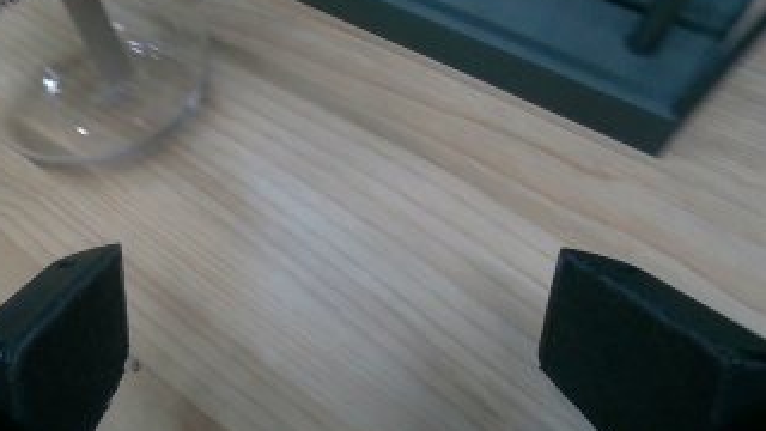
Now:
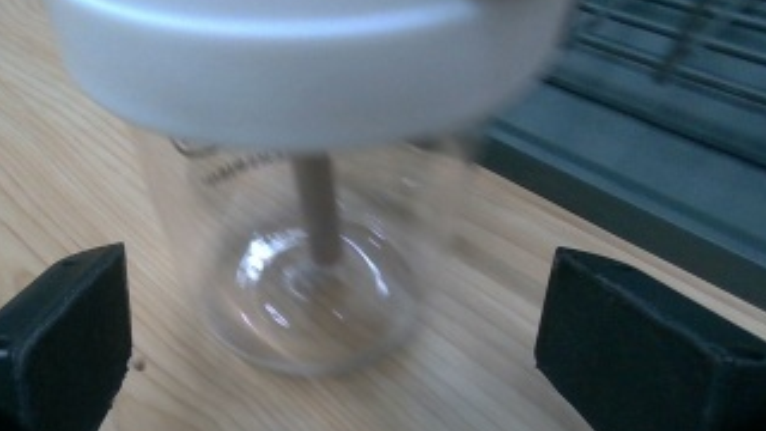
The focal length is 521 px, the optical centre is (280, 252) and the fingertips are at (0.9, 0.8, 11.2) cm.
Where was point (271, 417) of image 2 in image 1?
[62, 209]
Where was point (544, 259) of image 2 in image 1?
[327, 66]
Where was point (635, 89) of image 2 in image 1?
out of view
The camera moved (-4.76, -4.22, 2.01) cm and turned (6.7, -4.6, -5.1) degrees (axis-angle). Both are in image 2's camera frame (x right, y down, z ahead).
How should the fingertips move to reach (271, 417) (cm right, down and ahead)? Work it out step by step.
Same point in image 1: (62, 209)
Lens distortion: small
Without the rotation = (62, 209) rotated by (-6.7, 4.6, 5.1) degrees = (112, 254)
Shift in y = 254 - 417 = -163 px
Pixels from centre = 254 - 252 = 2 px
Depth = (focal length * move down - pixels from centre * move ahead) / shift = (521 * (-4.22) - 2 * 2.01) / (-163) = (-2198.62 - 4.02) / (-163) = -2202.64 / (-163) = 13.5 cm
Right of the camera = (x - centre x) * depth / focal length = (271 - 280) * 13.5 / 521 = -0.2 cm
Down from the camera = (y - centre y) * depth / focal length = (417 - 252) * 13.5 / 521 = 4.3 cm
From the fingertips = (right, down, depth) - fingertips = (-0.2, 4.3, 13.5) - (0.9, 0.8, 11.2) = (-1.1, 3.5, 2.3) cm
Between the fingers? no
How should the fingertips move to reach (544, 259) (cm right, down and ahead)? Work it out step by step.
Same point in image 1: (327, 66)
Lens distortion: small
Without the rotation = (327, 66) rotated by (-6.7, 4.6, 5.1) degrees = (381, 137)
Shift in x = 381 - 544 = -163 px
Pixels from centre = 381 - 280 = 101 px
Depth = (focal length * move right - pixels from centre * move ahead) / shift = (521 * (-4.76) - 101 * 2.01) / (-163) = (-2479.96 - 203.01) / (-163) = -2682.97 / (-163) = 16.5 cm
Right of the camera = (x - centre x) * depth / focal length = (544 - 280) * 16.5 / 521 = 8.4 cm
Down from the camera = (y - centre y) * depth / focal length = (259 - 252) * 16.5 / 521 = 0.2 cm
From the fingertips = (right, down, depth) - fingertips = (8.4, 0.2, 16.5) - (0.9, 0.8, 11.2) = (7.5, -0.6, 5.3) cm
Between the fingers? no
